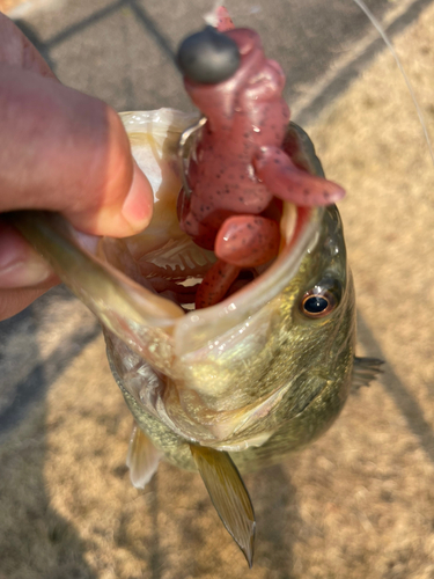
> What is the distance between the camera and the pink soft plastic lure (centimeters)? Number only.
19.3
